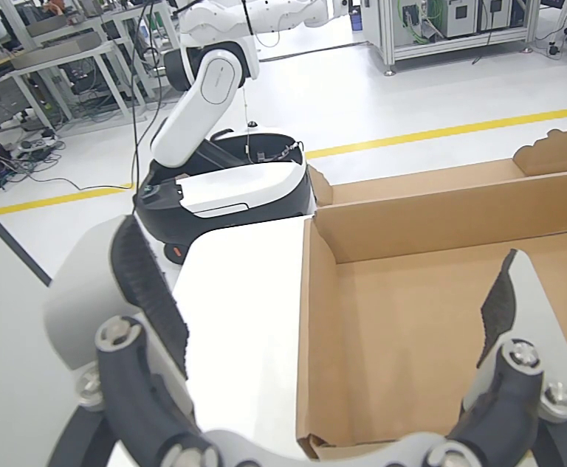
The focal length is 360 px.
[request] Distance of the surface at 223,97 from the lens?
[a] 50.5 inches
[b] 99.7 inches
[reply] a
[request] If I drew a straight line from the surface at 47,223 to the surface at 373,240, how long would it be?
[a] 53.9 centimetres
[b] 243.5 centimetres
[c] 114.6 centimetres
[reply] b
